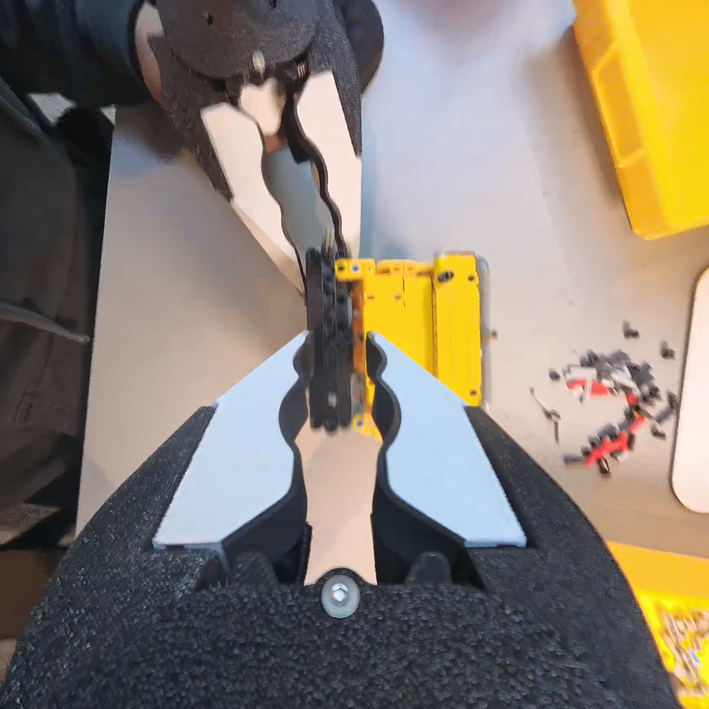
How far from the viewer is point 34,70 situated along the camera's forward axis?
0.840 ft

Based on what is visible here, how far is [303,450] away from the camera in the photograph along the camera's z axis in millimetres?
300

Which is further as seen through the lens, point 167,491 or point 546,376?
point 546,376

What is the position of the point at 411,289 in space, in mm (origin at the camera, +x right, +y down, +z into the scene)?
(32, -36, 203)

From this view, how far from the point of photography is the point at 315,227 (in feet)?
0.983

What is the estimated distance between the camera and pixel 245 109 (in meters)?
0.197

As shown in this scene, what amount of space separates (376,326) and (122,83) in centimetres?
25.3

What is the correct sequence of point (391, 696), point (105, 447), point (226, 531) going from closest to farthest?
point (391, 696) → point (226, 531) → point (105, 447)

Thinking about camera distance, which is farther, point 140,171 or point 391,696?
point 140,171

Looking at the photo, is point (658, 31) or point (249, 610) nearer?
point (249, 610)

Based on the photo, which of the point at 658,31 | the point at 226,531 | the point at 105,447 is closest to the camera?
the point at 226,531

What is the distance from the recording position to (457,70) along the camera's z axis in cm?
30.8

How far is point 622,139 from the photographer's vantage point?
0.285 metres

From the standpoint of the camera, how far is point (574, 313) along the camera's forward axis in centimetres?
31.8

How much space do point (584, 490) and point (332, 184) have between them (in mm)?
335

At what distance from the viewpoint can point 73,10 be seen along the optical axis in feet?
0.706

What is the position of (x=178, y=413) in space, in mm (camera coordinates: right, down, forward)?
(-150, 51, 290)

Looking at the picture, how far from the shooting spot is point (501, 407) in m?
0.313

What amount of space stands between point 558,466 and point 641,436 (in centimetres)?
8.2

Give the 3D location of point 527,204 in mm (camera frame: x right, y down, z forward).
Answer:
(150, -129, 314)

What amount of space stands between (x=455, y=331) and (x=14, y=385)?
0.293 m

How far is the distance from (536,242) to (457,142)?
10.9 cm

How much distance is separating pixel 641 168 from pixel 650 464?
0.252m
